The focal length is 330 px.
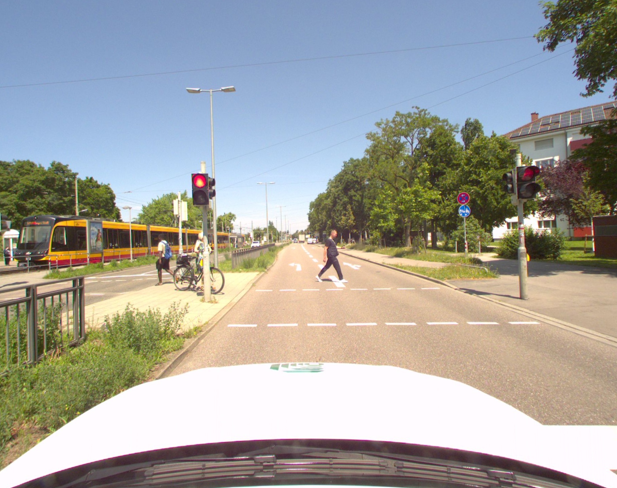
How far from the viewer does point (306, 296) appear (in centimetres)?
865

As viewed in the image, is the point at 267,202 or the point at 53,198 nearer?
the point at 267,202

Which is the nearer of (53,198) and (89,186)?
(53,198)

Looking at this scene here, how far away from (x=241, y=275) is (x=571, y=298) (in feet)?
33.5

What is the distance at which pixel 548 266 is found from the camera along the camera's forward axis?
1375 centimetres

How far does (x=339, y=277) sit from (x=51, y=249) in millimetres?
18196

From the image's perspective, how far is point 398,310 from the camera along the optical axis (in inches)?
280

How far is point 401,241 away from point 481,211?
1167cm

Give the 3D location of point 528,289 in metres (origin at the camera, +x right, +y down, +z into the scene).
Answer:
(5.67, 1.17, 8.89)

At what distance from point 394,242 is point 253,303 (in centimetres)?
3698

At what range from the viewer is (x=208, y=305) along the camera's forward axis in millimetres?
7314

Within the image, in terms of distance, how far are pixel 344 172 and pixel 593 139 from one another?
50.8 m

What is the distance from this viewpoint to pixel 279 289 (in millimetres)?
9947

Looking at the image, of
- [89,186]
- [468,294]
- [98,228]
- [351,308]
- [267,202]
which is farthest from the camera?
[89,186]

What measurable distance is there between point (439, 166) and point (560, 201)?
450 inches

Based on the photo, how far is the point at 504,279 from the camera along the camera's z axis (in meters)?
10.7

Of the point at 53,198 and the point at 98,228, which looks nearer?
the point at 98,228

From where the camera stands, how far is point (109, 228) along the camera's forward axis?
24804mm

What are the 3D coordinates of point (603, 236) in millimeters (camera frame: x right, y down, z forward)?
(15708, -427, 18516)

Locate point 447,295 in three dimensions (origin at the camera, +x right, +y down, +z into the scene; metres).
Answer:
(3.63, 1.32, 8.95)

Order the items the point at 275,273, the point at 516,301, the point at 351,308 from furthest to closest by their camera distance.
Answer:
1. the point at 275,273
2. the point at 516,301
3. the point at 351,308

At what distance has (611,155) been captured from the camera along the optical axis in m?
12.9

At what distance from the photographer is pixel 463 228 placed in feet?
90.4
